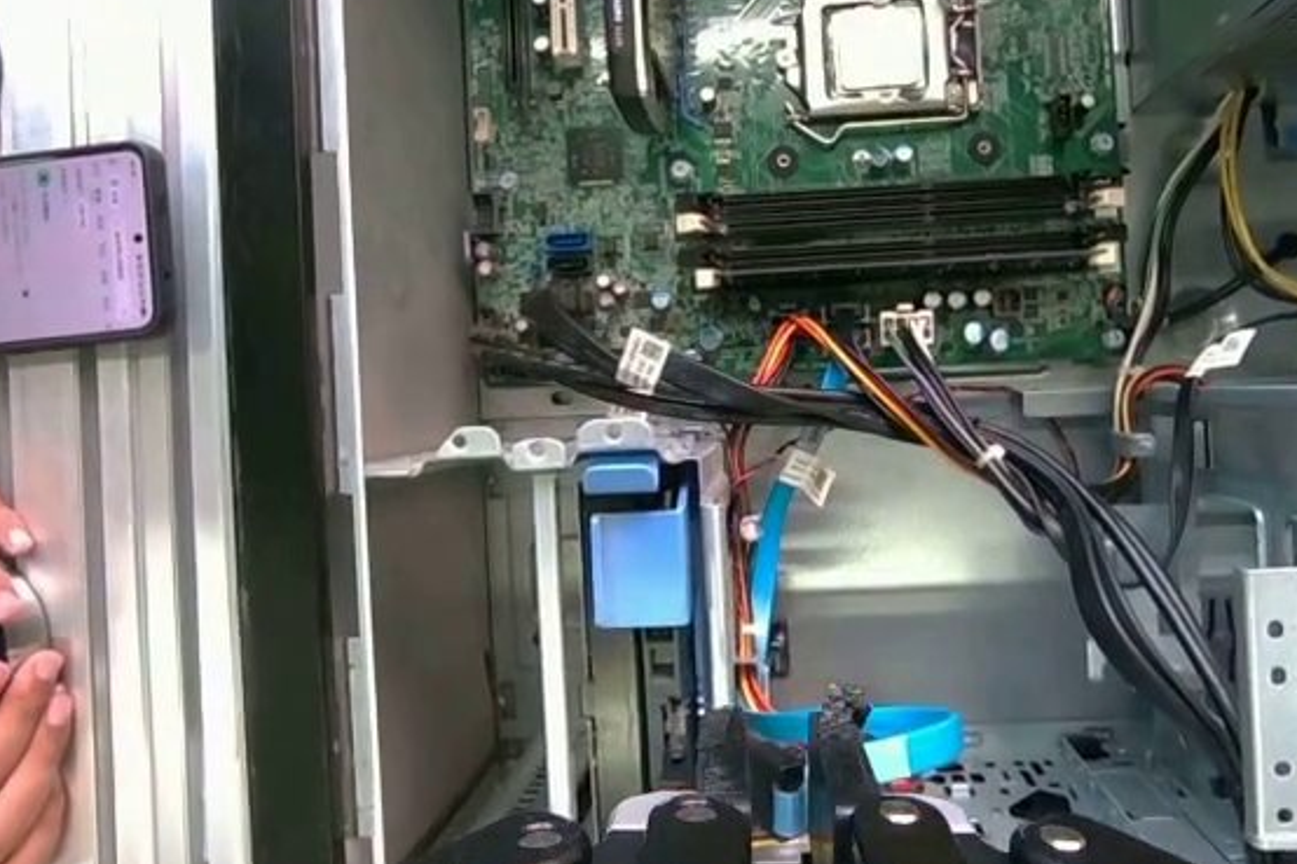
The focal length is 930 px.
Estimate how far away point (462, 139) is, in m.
0.354
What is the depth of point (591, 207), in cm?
35.3
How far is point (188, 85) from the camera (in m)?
0.381
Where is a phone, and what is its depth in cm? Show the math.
Pixel: (66, 247)
Edge pixels: (62, 150), (76, 342)
Apparent size = √((76 - 62)² + (342 - 150)²) = 193 px
Actual size ≈ 7.8 cm
Depth = focal length × actual size / apparent size = 930 × 7.8 / 193 = 37.6 cm
